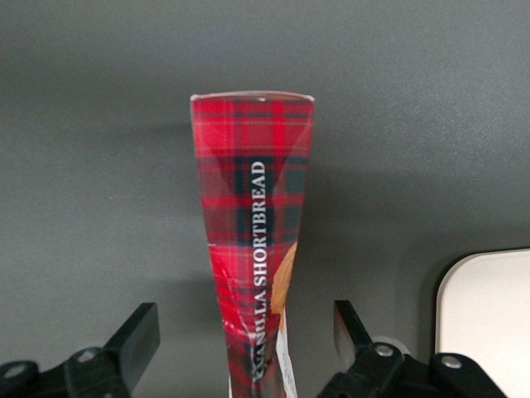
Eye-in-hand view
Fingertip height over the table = 5.7 cm
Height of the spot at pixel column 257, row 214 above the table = 11.5 cm
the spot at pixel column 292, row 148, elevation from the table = 11.4 cm
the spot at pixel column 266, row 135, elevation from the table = 11.7 cm
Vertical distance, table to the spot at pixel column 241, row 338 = 11.1 cm
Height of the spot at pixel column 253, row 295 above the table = 11.3 cm
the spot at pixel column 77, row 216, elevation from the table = 0.0 cm
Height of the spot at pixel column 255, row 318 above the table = 11.3 cm
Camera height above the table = 21.3 cm
